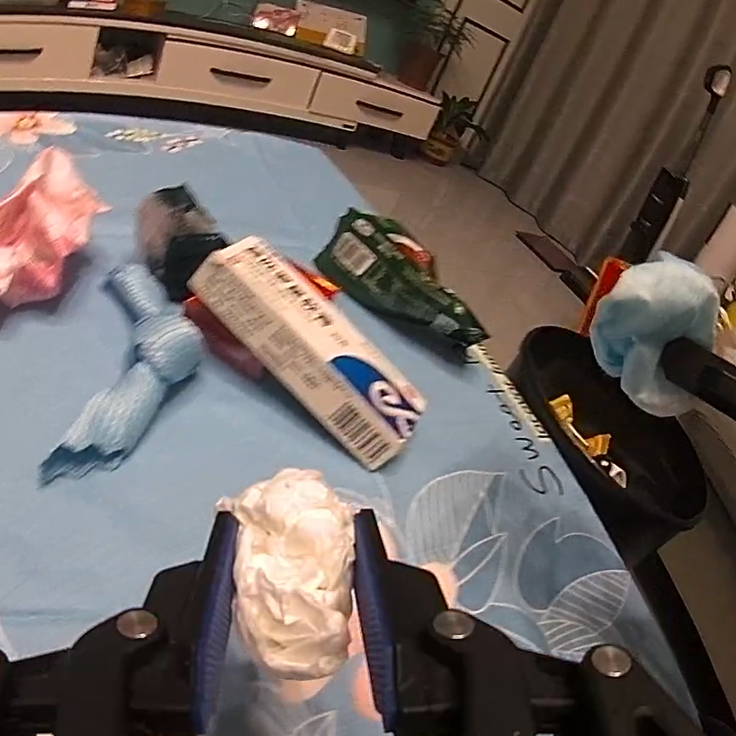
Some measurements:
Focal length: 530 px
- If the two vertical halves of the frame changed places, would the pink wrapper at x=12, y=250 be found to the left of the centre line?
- No
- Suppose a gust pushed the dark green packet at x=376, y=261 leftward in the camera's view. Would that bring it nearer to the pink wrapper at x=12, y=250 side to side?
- Yes
